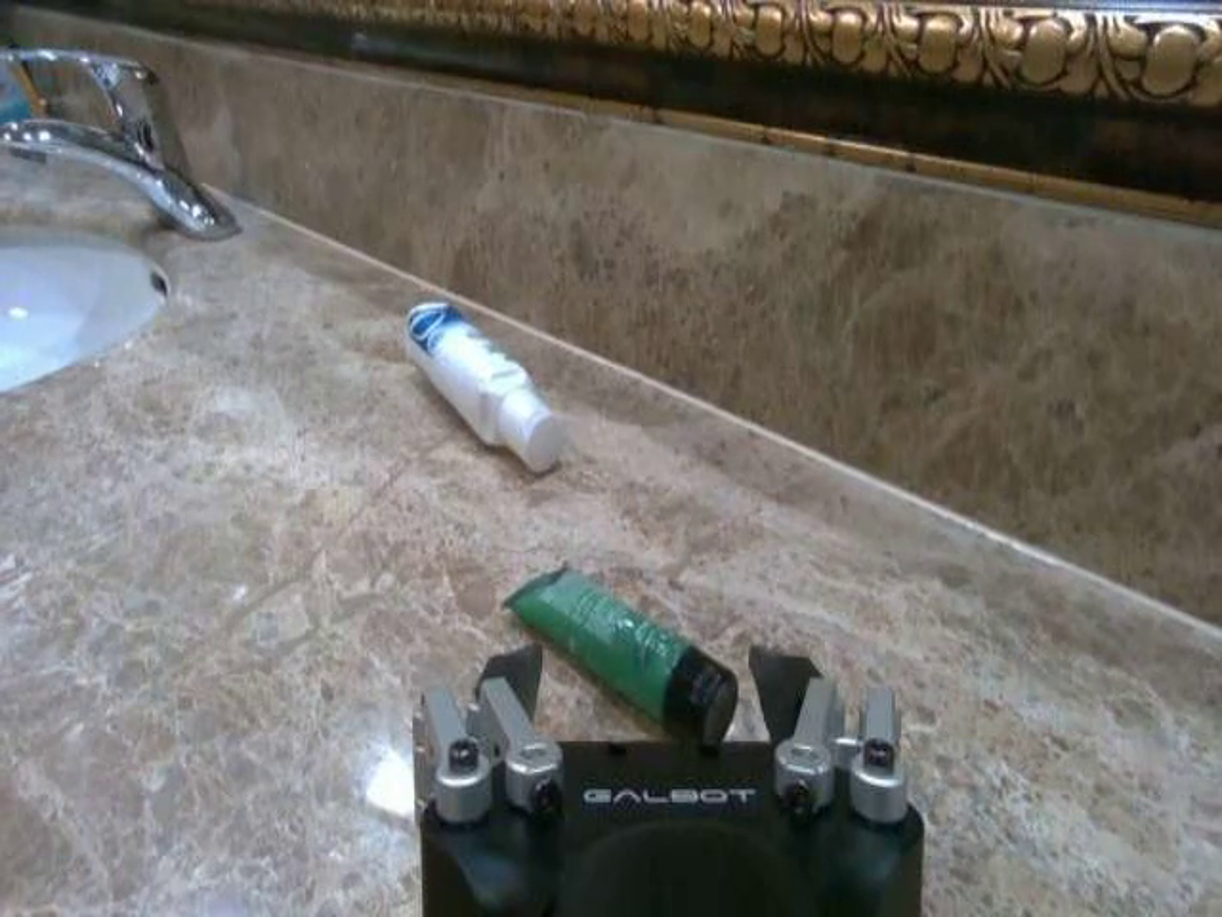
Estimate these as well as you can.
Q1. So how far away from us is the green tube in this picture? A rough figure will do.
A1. 216 mm

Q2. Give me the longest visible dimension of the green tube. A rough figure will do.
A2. 94 mm

